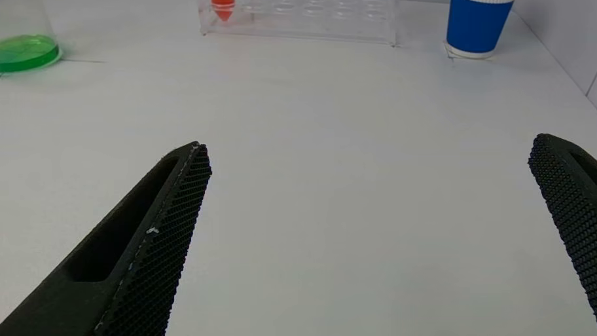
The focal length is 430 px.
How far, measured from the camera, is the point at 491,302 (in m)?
0.24

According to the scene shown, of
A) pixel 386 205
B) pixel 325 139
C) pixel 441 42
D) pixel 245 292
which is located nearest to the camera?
pixel 245 292

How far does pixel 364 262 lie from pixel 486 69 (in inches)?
12.52

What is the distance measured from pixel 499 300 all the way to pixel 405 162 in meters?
0.13

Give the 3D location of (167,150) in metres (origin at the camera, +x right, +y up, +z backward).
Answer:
(-0.102, 0.013, -0.349)

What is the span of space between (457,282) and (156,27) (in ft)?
1.53

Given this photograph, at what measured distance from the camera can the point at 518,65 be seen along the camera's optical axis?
47.3 centimetres

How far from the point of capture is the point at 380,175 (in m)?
0.33

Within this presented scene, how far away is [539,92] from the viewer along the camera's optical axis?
425mm

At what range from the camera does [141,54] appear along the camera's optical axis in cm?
48.6

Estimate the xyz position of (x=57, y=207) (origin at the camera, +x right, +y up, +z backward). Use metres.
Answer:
(-0.161, -0.027, -0.301)

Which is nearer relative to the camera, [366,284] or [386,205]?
[366,284]

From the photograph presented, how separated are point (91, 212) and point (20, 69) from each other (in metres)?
0.24

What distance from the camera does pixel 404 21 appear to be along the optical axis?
1.881 ft

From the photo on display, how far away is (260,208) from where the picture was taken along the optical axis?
0.980 ft

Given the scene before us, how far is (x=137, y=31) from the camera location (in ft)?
1.75

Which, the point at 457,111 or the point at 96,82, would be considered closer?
the point at 457,111

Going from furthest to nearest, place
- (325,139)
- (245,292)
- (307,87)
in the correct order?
(307,87) → (325,139) → (245,292)

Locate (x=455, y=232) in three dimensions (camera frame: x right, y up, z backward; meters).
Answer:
(0.106, -0.044, -0.279)

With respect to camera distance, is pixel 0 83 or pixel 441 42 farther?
pixel 441 42

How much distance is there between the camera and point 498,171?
0.33 m

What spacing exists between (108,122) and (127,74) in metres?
0.09

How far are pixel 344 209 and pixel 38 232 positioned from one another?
0.646ft
